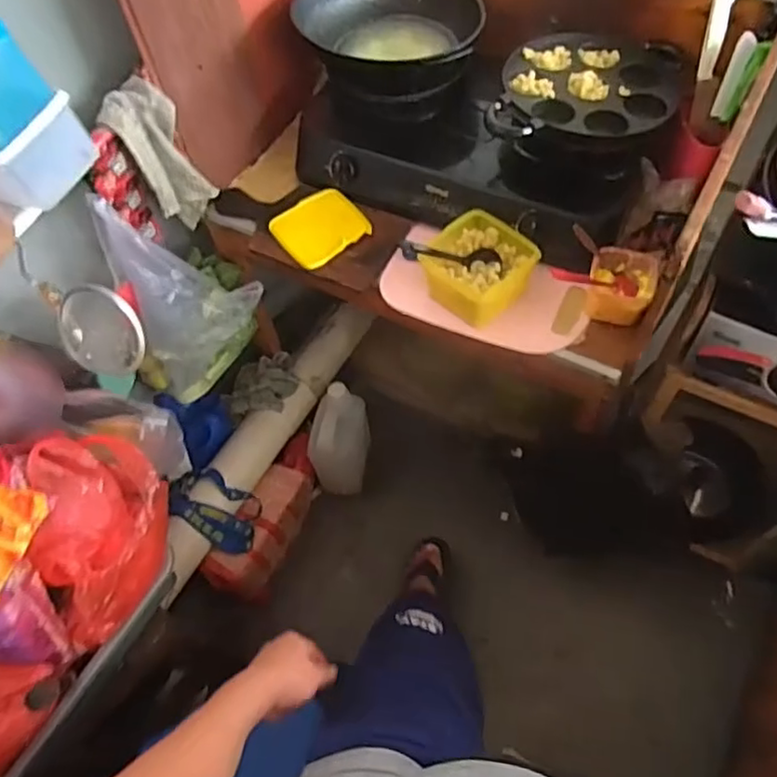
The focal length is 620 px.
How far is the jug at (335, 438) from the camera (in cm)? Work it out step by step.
Endpoints: (344, 384), (324, 491)
True size ≈ 27.2 cm
Size in the image = √((344 − 324)² + (491 − 384)²) = 109 px
Depth = focal length × true size ÷ size in the image = 620 × 27.2 ÷ 109 = 154.7 cm
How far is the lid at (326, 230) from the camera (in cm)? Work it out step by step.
Endpoints: (284, 251), (354, 204)
True size ≈ 14.4 cm
Size in the image = √((354 − 284)² + (251 − 204)²) = 84 px
Depth = focal length × true size ÷ size in the image = 620 × 14.4 ÷ 84 = 106.3 cm
